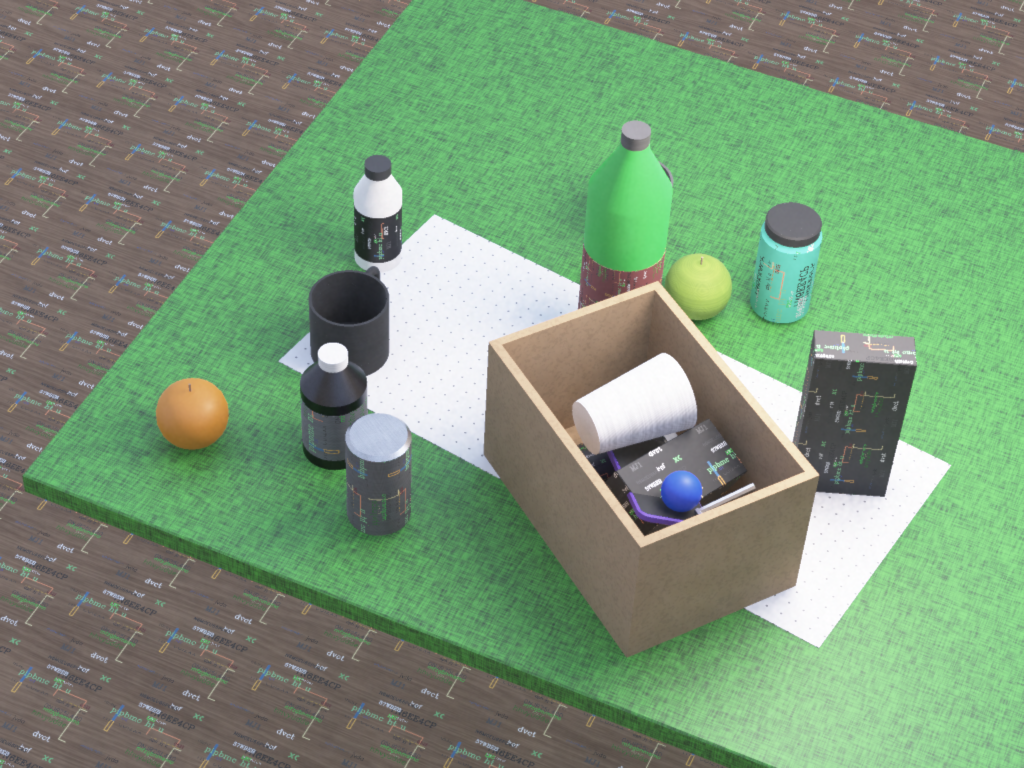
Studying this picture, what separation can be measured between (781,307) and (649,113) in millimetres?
394

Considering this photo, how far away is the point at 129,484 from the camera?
2328 millimetres

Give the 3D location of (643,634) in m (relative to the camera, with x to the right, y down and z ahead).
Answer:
(0.128, 0.245, 2.183)

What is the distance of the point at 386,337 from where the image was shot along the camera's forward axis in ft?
7.995

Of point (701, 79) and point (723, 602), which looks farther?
point (701, 79)

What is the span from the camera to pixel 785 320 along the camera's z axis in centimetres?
252.1

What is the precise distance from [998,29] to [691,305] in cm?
223.1

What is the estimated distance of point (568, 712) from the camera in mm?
3293

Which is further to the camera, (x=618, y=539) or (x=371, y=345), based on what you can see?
(x=371, y=345)

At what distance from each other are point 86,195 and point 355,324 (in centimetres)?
177.4

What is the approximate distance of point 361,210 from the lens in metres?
2.501

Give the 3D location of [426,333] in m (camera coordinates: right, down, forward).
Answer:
(-0.095, -0.056, 2.497)

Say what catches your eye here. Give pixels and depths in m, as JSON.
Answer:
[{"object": "bottle", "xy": [330, 405], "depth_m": 2.282}, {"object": "cup", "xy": [636, 407], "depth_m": 2.197}]

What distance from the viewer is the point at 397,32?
287.3 cm

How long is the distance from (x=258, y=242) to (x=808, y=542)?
739mm

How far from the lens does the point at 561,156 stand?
271.7 cm

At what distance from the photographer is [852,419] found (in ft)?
7.455
